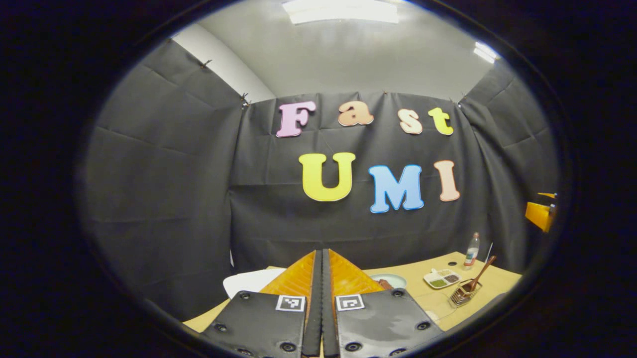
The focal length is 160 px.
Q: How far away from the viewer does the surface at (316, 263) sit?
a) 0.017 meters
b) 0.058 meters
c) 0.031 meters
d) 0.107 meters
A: d
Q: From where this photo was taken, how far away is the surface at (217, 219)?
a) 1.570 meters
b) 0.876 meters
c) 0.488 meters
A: b
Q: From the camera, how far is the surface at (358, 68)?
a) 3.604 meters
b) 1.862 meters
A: b
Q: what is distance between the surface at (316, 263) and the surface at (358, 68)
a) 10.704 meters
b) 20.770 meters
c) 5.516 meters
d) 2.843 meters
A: d
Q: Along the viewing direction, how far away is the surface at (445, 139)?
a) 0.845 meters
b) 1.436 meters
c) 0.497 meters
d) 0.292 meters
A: a
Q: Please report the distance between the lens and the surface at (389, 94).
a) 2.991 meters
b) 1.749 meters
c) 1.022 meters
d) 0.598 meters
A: c
